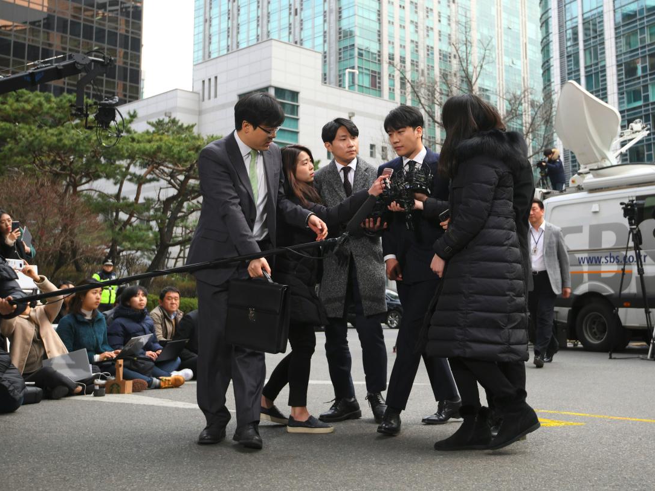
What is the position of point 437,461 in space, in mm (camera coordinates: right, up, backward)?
(529, -1041, -3784)

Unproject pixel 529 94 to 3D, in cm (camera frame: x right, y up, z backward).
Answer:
(997, 748, -3880)

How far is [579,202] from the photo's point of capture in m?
13.3

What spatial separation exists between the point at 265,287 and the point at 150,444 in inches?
42.6

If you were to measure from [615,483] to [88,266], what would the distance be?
2975cm

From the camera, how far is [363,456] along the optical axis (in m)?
3.93

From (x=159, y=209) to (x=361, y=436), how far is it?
28837 mm

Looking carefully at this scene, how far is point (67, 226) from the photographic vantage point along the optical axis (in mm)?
28775

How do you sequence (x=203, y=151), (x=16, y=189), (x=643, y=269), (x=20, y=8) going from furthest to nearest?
(x=20, y=8) > (x=16, y=189) > (x=643, y=269) > (x=203, y=151)

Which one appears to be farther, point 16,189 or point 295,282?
point 16,189

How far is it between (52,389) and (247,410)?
10.4 feet

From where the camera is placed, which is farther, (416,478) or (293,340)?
(293,340)

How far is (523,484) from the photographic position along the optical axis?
3.27 meters

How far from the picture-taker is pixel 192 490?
3.21m

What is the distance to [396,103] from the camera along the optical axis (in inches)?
2638

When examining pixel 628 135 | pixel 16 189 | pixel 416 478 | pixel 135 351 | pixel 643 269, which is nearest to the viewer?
pixel 416 478

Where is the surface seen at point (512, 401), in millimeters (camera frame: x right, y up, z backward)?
(947, -800, -4022)

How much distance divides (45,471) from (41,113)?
29192 mm

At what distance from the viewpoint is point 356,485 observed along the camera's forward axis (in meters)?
3.26

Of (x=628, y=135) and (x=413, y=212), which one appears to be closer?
(x=413, y=212)

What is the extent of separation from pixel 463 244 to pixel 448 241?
0.07m

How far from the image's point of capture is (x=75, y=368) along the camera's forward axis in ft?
23.3

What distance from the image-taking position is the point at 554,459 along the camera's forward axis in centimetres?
379
